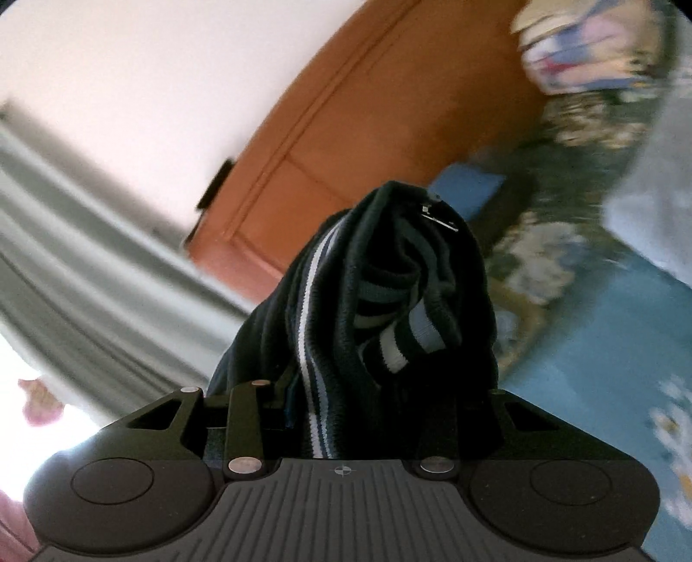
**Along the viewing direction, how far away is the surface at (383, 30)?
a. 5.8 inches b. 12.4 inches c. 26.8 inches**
c.

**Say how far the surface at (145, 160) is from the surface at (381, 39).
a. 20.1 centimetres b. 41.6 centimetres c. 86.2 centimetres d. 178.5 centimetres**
c.

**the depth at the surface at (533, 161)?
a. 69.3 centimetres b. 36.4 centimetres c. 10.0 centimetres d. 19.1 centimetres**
a.

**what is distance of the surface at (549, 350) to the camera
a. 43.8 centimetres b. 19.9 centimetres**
a.

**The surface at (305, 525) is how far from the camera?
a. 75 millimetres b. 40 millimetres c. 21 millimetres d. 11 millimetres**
b.

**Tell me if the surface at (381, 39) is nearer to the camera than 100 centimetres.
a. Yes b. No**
a.

